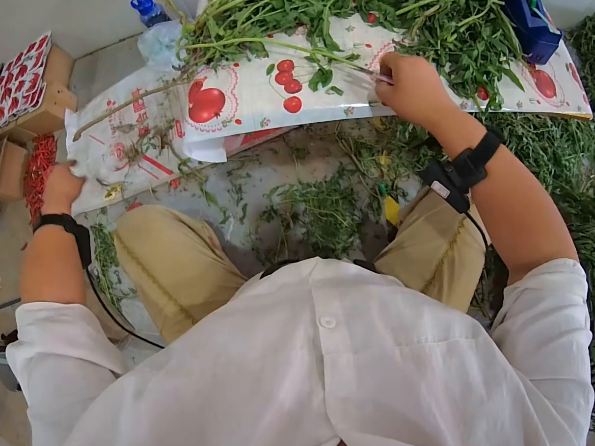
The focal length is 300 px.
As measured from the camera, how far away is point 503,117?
2.399ft

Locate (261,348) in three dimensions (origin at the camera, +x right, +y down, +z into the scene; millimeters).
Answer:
(-25, 96, 216)

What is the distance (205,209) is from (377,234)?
52.9 cm

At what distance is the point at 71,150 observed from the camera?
964mm

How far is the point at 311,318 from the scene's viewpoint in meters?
0.24

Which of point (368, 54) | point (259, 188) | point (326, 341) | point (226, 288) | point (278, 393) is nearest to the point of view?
point (278, 393)

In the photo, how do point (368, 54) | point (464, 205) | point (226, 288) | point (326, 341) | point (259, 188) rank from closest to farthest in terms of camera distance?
point (326, 341)
point (464, 205)
point (368, 54)
point (226, 288)
point (259, 188)

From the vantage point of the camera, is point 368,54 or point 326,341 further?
point 368,54

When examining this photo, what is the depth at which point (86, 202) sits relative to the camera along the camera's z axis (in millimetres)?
922

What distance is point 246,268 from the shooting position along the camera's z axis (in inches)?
32.54

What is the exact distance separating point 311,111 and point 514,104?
13.36 inches

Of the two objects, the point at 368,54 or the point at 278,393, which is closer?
the point at 278,393

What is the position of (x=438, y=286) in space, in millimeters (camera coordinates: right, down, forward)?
(211, 96, 407)

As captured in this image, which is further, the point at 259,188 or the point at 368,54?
the point at 259,188

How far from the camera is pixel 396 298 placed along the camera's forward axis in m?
0.26

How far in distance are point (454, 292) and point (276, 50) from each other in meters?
0.46

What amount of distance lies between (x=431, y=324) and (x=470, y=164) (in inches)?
6.68

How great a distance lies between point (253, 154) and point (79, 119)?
0.82m

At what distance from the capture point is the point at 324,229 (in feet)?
2.81

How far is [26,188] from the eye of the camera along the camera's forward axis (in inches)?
39.71

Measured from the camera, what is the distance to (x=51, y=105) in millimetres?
863

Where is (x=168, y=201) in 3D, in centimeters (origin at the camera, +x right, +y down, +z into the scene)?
(-43.0, -6.8, 94.1)

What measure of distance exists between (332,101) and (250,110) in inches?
4.60
